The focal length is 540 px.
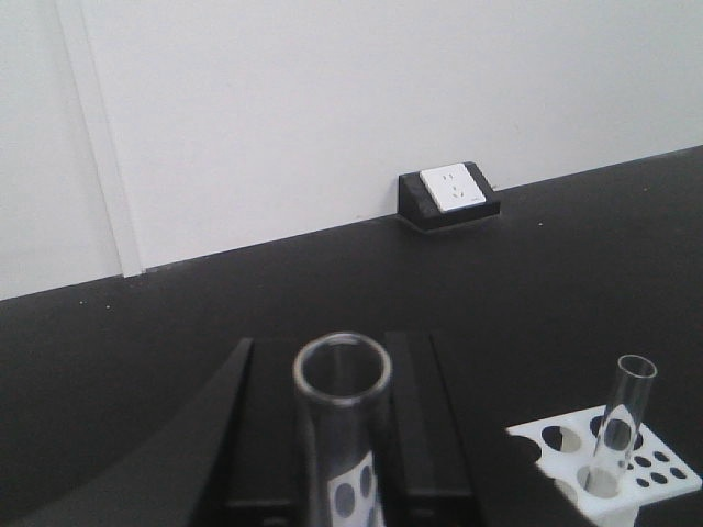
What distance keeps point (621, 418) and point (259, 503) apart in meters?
0.278

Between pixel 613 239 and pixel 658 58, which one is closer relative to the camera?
pixel 613 239

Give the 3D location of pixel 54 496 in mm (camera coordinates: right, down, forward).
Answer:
(-227, 204, 433)

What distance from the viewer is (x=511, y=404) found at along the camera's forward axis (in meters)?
0.506

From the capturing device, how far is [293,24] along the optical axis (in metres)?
0.731

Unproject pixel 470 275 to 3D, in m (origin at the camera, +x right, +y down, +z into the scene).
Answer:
(0.173, 0.046, 0.722)

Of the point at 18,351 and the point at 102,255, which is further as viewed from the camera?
the point at 102,255

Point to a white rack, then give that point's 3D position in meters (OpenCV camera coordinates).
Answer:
(571,440), at (0.150, 0.131, 0.356)

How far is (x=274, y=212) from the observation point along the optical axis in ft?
2.712

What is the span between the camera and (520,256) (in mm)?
764

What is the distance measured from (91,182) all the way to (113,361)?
0.805ft

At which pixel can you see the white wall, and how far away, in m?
(331,110), 0.799 m

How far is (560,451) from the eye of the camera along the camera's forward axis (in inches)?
13.87

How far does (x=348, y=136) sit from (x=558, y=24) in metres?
0.410

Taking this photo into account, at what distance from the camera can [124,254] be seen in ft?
2.446

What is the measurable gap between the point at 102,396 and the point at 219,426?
20.38 inches

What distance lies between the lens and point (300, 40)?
742 millimetres

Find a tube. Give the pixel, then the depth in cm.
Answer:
(343, 462), 9.2 cm

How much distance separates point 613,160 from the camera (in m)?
1.089

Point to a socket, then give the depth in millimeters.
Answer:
[450, 190], 877 millimeters

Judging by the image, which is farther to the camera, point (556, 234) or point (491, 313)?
point (556, 234)
